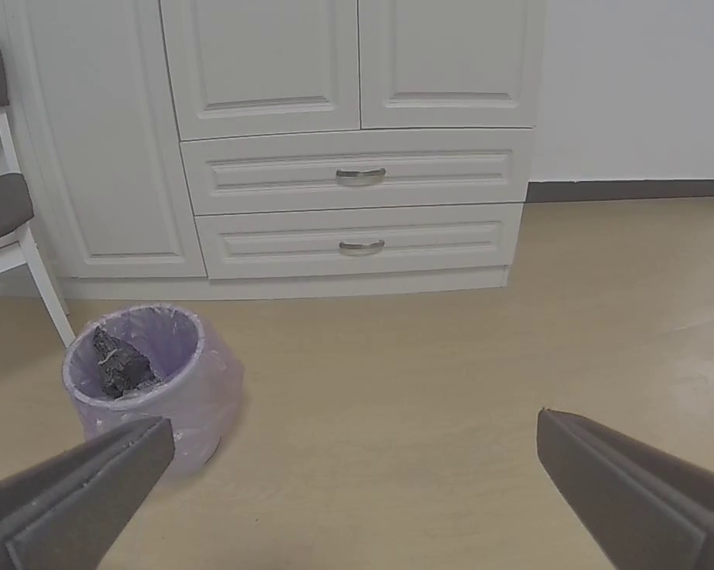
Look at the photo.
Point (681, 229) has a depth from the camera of 133 centimetres.
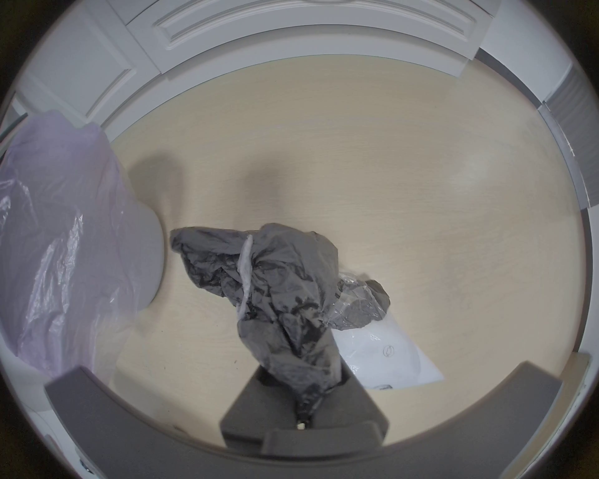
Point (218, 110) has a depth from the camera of 23 centimetres.
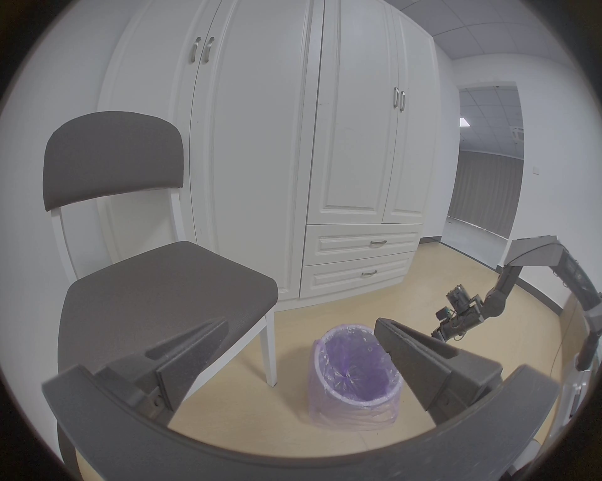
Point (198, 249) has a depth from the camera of 37 centimetres.
